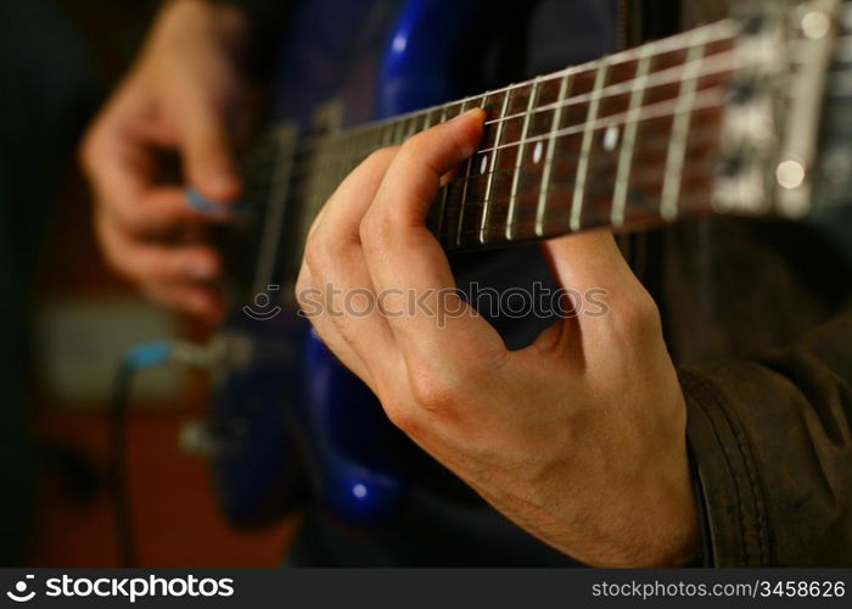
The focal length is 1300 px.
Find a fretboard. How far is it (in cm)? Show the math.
Location: (570, 145)
Edge pixels: (310, 207), (723, 105)
Span in the image = sqrt((723 - 310)^2 + (207 - 105)^2) = 425 px
True span: about 12.3 cm
Depth = focal length * true span / span in the image = 1300 * 12.3 / 425 = 37.6 cm
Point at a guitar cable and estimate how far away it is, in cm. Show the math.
Location: (121, 419)
Edge pixels: (121, 563), (167, 341)
Span in the image = sqrt((167 - 121)^2 + (563 - 341)^2) = 227 px
True span: about 14.4 cm
Depth = focal length * true span / span in the image = 1300 * 14.4 / 227 = 82.5 cm
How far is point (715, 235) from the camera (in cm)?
46.9
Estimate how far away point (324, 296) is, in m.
0.466
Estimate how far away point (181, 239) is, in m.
0.806
